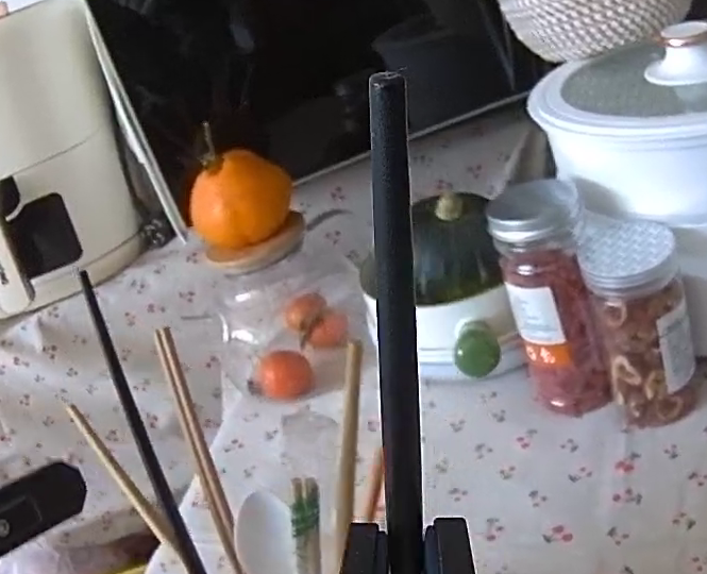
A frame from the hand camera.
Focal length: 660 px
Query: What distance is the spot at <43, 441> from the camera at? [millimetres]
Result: It's 787 mm away.
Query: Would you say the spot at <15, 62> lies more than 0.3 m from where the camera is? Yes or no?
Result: Yes.
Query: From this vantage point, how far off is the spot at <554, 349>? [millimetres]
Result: The depth is 494 mm.
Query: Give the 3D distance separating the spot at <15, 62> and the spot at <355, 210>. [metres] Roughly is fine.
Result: That's roughly 0.37 m.
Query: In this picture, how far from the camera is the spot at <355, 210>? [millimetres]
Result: Maybe 723 mm.
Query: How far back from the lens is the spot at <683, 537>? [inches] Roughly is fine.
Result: It's 16 in away.
